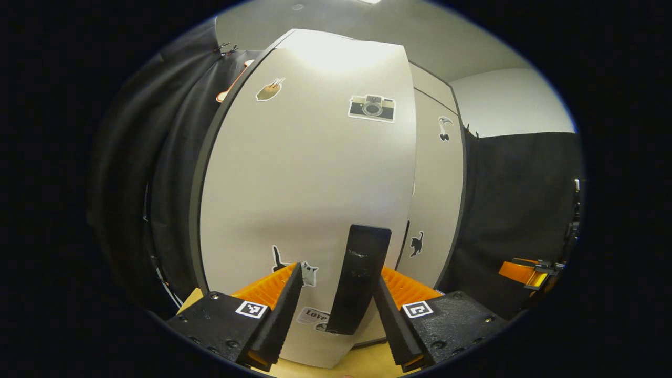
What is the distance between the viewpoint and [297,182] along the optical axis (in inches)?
5.91

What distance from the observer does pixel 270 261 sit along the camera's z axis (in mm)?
145

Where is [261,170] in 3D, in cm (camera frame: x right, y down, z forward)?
(-7.2, -2.3, 15.1)

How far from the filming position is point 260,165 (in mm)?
151

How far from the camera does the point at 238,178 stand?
15.0cm

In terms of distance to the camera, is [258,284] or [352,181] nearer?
[258,284]

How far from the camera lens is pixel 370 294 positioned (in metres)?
0.12

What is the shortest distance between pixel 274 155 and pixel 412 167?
134 millimetres

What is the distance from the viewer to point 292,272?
0.392 feet

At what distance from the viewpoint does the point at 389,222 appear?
146mm

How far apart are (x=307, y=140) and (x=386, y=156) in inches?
3.06

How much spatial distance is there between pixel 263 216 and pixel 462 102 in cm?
215.2

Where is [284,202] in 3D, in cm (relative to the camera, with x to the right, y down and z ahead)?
(-4.7, 1.1, 14.9)

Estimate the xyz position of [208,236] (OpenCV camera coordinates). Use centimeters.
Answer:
(-14.6, 5.8, 14.5)

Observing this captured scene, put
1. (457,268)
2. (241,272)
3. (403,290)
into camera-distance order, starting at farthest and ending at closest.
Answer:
(457,268)
(241,272)
(403,290)

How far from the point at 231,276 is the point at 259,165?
14.9 centimetres

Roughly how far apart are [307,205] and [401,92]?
0.18m

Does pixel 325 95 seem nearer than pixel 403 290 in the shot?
No

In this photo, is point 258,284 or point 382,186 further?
point 382,186

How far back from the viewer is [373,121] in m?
0.15

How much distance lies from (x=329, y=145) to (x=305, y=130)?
0.03 metres

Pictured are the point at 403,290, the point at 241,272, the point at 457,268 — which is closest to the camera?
the point at 403,290

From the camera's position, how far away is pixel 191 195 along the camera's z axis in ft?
0.48
